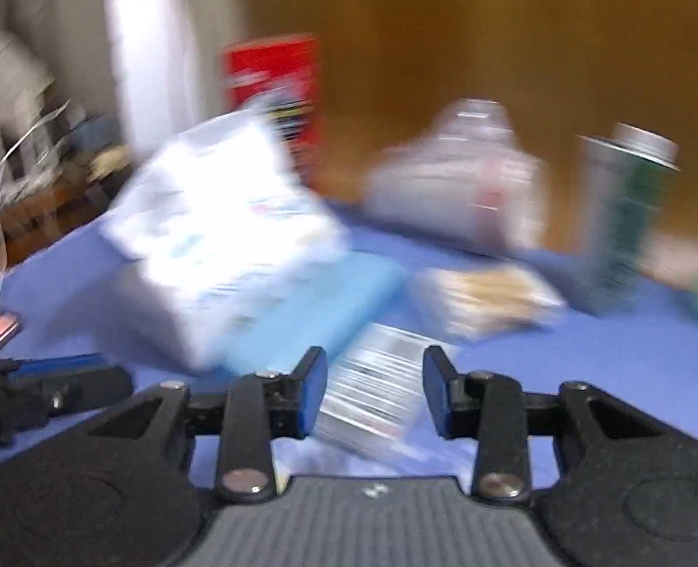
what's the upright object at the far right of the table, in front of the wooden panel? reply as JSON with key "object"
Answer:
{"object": "green and grey container with a light cap"}
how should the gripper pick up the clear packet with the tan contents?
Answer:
Close gently around its sides so the thin wrapping doesn't tear or crush what's inside.
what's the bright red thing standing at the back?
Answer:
a red printed package
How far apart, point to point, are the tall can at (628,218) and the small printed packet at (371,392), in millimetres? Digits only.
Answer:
196
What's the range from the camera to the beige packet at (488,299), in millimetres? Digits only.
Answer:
262
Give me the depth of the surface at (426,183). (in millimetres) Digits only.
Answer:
362
